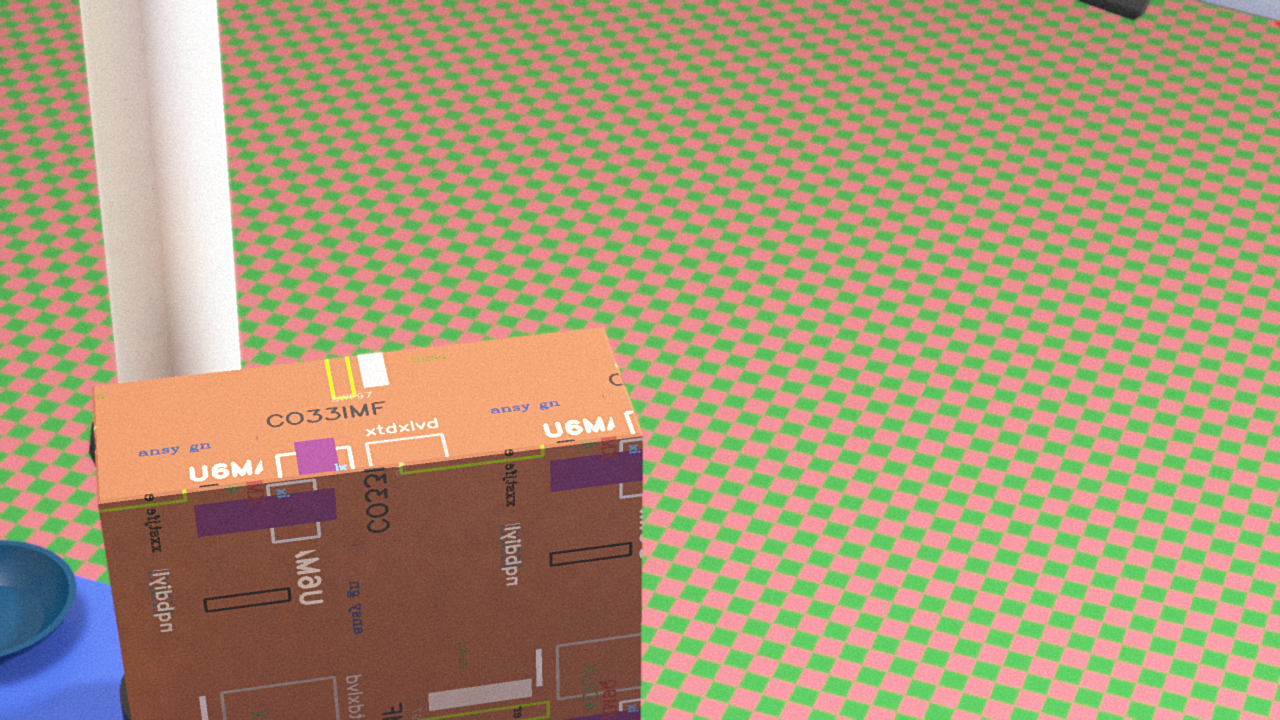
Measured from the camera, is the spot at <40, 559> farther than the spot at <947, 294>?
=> nope
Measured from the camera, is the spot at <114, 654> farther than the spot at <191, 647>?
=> yep
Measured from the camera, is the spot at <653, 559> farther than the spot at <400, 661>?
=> yep
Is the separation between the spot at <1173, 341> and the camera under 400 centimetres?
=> yep
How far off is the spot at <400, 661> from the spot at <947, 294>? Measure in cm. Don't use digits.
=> one hundred seventy-three centimetres
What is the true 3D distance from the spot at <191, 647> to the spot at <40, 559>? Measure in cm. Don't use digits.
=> twenty-eight centimetres
